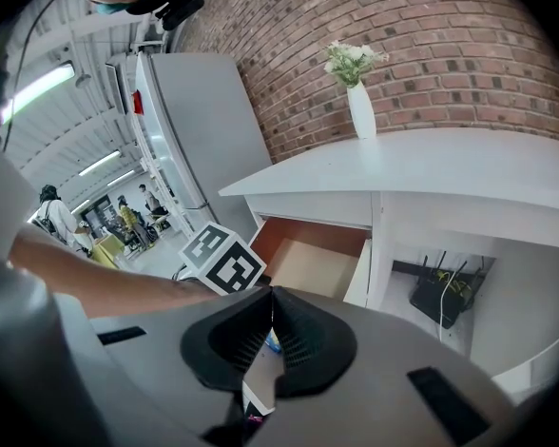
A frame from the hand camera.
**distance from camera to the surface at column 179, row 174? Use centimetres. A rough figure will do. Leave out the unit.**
54

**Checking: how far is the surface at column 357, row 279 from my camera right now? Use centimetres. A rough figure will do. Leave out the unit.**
20

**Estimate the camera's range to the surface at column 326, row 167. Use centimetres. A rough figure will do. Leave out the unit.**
18

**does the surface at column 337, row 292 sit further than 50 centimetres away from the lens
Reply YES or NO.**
NO

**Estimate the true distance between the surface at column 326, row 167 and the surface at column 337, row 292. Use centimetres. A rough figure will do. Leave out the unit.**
25

